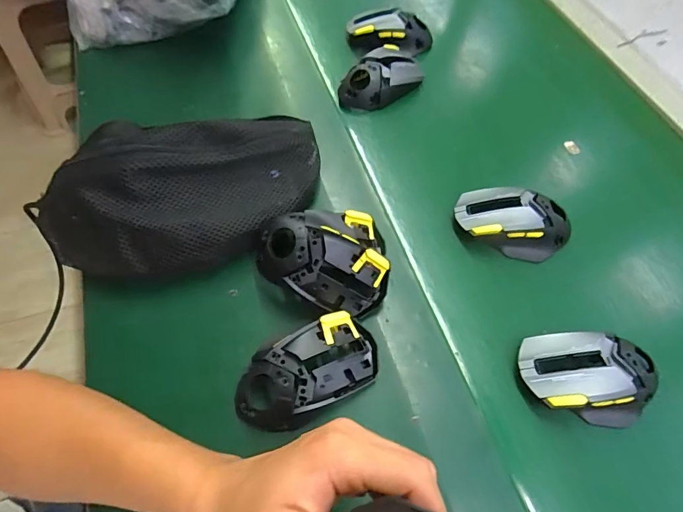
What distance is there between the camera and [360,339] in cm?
35.3

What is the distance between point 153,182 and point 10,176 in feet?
3.92

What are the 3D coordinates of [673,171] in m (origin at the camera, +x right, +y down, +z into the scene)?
(0.723, -0.183, 0.920)

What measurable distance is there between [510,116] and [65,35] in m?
1.40

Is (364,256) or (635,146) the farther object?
(635,146)

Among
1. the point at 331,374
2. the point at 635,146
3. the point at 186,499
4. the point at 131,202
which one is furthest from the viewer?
the point at 635,146

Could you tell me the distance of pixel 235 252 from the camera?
0.39 m

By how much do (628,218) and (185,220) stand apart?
3.476 ft

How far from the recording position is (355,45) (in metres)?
0.58

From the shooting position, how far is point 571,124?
906 millimetres

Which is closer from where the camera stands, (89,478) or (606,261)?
(89,478)

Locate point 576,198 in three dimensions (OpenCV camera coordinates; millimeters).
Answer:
(582, -143, 1046)

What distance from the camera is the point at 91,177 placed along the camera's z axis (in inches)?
14.37

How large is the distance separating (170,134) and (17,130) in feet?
4.26

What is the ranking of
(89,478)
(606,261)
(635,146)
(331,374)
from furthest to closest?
1. (606,261)
2. (635,146)
3. (331,374)
4. (89,478)

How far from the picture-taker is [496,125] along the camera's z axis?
98.4 centimetres

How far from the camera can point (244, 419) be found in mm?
333

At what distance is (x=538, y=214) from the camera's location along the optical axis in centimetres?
41.4

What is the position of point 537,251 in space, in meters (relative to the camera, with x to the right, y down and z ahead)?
(0.196, -0.005, 0.421)

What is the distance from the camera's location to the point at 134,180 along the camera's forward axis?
0.37m

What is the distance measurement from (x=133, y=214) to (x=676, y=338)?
1.25 meters

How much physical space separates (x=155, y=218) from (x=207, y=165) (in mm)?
67

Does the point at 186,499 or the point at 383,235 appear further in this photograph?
the point at 383,235
